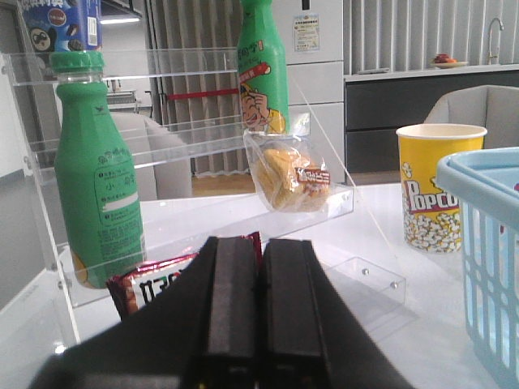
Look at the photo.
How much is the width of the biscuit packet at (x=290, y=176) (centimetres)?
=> About 9.7 centimetres.
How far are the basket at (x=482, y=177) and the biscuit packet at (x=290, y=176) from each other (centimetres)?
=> Around 20.0 centimetres.
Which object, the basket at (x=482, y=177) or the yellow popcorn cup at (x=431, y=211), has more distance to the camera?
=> Farther: the yellow popcorn cup
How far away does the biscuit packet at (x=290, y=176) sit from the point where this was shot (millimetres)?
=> Its depth is about 457 millimetres.
